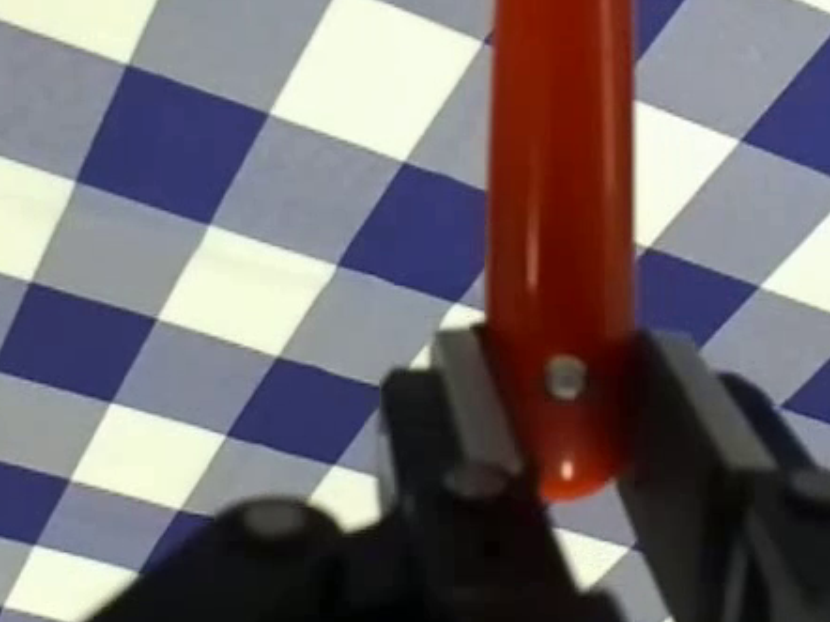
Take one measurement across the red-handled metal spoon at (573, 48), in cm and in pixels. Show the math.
Actual span ≈ 1.6 cm
Edge pixels: (491, 48), (633, 48)
Span in the image = 633 - 491 = 142 px
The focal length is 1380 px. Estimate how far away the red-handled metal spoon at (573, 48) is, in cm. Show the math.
Depth = focal length * actual span / span in the image = 1380 * 1.6 / 142 = 15.5 cm
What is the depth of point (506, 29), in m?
0.16
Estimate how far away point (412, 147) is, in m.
0.38
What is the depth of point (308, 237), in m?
0.40
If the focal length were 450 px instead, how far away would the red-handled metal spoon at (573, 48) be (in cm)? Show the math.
Depth = focal length * actual span / span in the image = 450 * 1.6 / 142 = 5.1 cm
